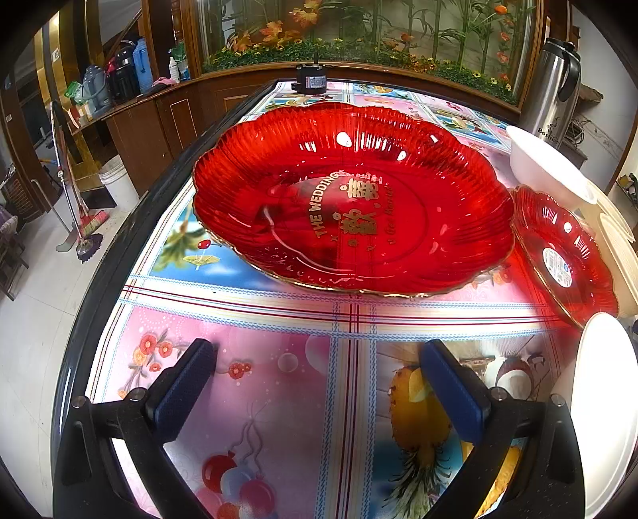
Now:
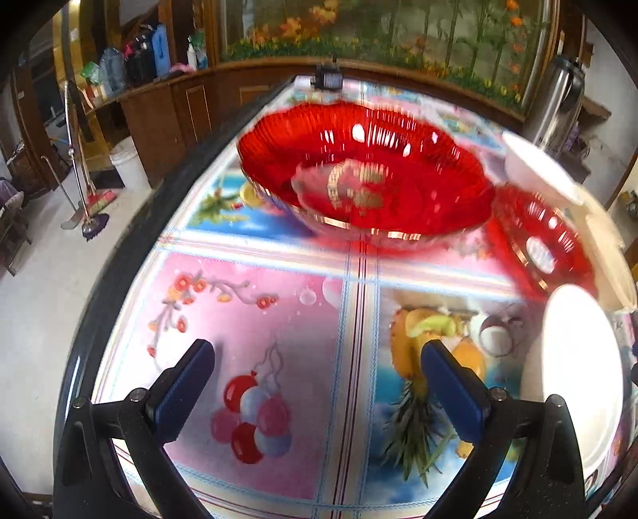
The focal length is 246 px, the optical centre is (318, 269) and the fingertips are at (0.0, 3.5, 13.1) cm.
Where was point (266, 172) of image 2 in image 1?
[235, 199]
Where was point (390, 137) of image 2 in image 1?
[381, 140]
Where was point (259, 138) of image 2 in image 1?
[225, 157]
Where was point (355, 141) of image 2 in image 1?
[340, 148]
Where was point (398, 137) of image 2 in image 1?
[391, 139]
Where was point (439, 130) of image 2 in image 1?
[437, 129]
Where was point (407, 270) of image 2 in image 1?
[409, 315]
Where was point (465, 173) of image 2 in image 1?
[473, 179]
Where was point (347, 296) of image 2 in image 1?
[337, 358]
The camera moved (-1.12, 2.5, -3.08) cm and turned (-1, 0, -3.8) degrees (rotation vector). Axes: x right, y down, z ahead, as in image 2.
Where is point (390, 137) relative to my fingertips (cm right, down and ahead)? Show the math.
In image 1: (381, 140)
Lens distortion: too large to triangulate
Depth ≈ 21.5 cm
Right of the camera ≈ 7.3 cm
Down from the camera ≈ -13.3 cm
From the fingertips = (right, down, depth) − fingertips = (7.3, -13.3, 21.5) − (0.0, 3.5, 13.1) = (7.3, -16.8, 8.4) cm
Between the fingers? no
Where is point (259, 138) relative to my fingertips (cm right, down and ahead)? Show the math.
In image 1: (225, 157)
Lens distortion: too large to triangulate
Depth ≈ 17.8 cm
Right of the camera ≈ -4.8 cm
Down from the camera ≈ -10.7 cm
From the fingertips = (right, down, depth) − fingertips = (-4.8, -10.7, 17.8) − (0.0, 3.5, 13.1) = (-4.8, -14.2, 4.7) cm
Between the fingers? no
